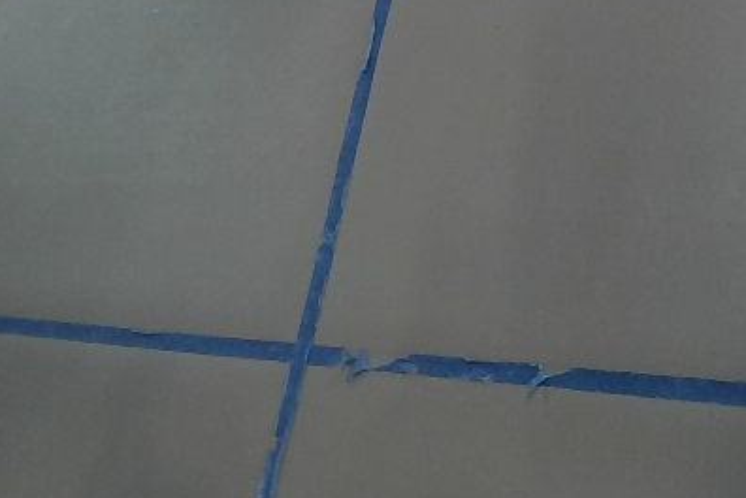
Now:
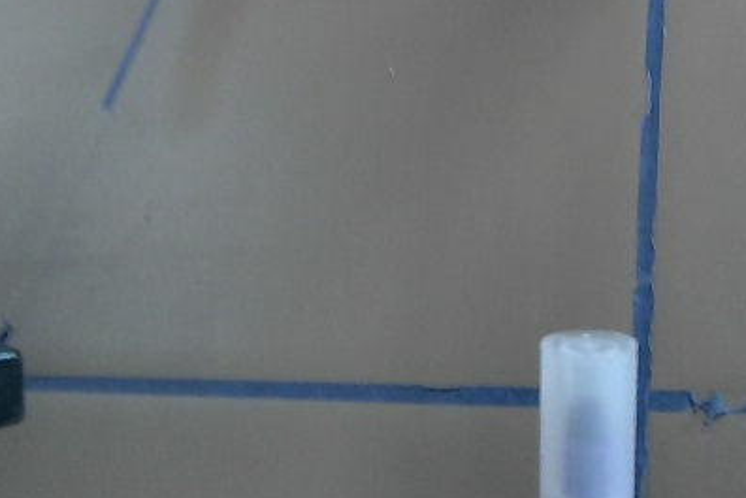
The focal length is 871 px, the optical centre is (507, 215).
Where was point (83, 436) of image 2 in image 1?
out of view
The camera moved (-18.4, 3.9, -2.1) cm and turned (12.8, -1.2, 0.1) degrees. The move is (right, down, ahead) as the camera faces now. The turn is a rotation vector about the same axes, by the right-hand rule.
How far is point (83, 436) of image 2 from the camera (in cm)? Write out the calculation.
Same point in image 1: out of view, so can't triangulate
Depth ≈ 48.4 cm
